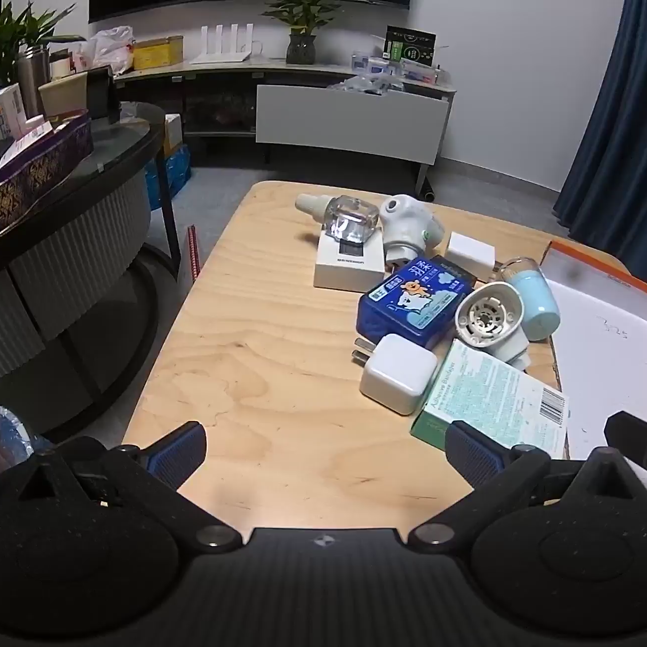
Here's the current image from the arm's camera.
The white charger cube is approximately 41 millimeters in width.
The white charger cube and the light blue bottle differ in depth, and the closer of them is the white charger cube.
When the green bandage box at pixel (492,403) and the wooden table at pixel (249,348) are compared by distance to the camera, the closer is the green bandage box.
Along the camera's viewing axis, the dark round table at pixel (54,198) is 284 millimeters out.
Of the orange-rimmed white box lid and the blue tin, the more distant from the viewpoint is the orange-rimmed white box lid.
